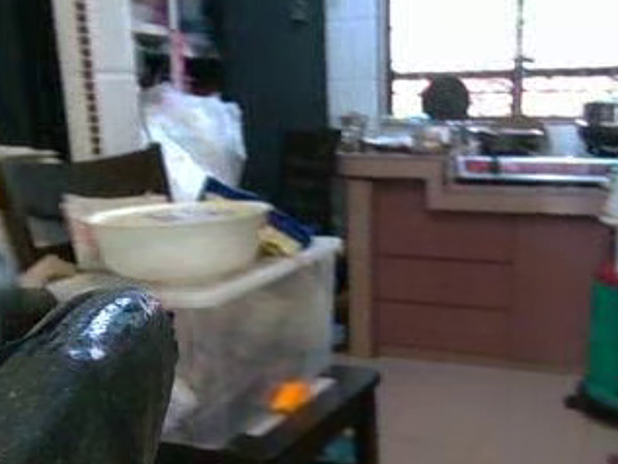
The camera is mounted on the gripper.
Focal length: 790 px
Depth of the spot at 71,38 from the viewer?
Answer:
138.7cm.
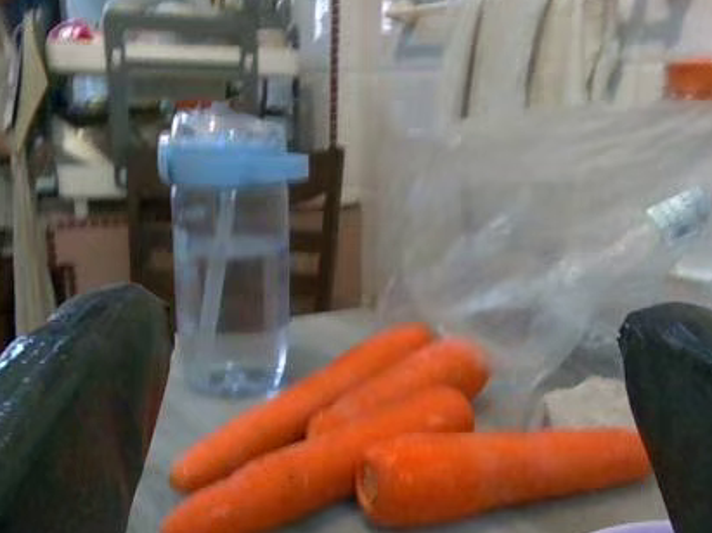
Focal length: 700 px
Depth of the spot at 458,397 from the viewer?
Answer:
40.9cm.
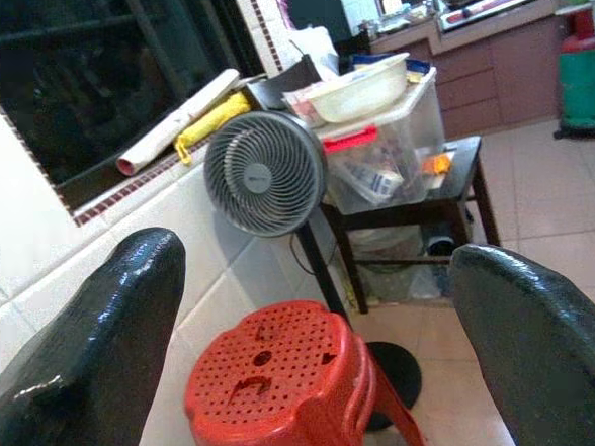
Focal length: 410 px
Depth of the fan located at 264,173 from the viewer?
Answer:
78.5cm.
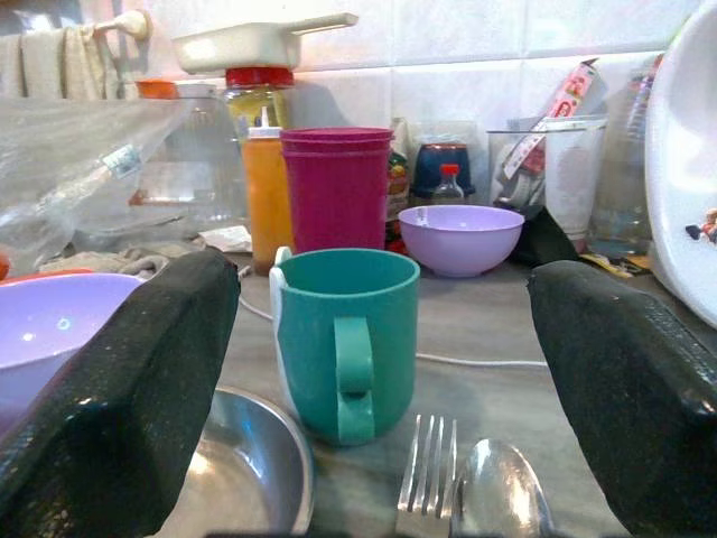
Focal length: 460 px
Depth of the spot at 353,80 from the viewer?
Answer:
68.8cm.
